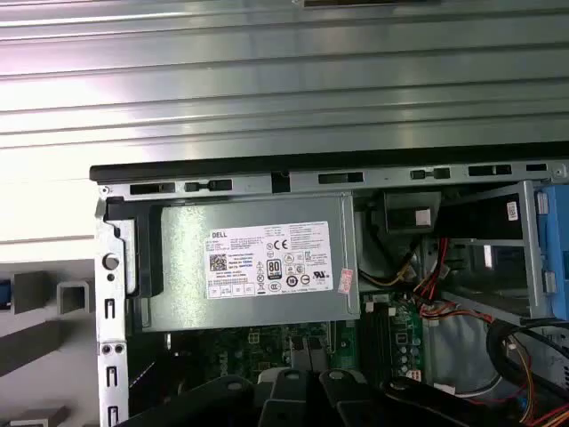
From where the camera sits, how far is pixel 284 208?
21.7 centimetres

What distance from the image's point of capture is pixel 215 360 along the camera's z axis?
351 millimetres

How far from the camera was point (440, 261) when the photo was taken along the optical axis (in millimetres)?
314

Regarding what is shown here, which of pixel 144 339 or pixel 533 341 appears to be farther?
pixel 533 341

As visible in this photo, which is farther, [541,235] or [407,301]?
[407,301]

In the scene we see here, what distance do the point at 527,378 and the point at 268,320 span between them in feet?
0.842

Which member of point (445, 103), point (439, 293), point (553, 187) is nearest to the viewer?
point (553, 187)

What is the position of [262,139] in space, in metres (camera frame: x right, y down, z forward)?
(-0.024, -0.086, 0.382)

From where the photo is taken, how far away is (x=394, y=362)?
0.349 m

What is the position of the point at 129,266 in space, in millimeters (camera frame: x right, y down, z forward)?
(-89, 28, 202)

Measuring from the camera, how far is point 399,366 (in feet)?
1.145

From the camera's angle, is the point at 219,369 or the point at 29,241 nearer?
the point at 219,369

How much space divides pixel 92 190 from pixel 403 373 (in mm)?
376

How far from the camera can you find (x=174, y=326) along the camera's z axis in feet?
0.701

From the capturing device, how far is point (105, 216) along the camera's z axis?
203 mm

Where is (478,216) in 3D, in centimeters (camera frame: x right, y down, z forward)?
(15.3, -0.1, 27.5)

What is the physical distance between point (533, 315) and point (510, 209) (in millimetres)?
69

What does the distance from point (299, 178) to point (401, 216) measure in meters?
0.070

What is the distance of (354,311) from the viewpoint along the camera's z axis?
216 mm

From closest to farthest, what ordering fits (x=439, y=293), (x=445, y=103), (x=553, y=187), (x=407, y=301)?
(x=553, y=187) < (x=439, y=293) < (x=407, y=301) < (x=445, y=103)

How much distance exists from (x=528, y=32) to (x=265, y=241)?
405 mm

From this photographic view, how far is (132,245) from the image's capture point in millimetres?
202

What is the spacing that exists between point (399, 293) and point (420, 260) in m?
0.041
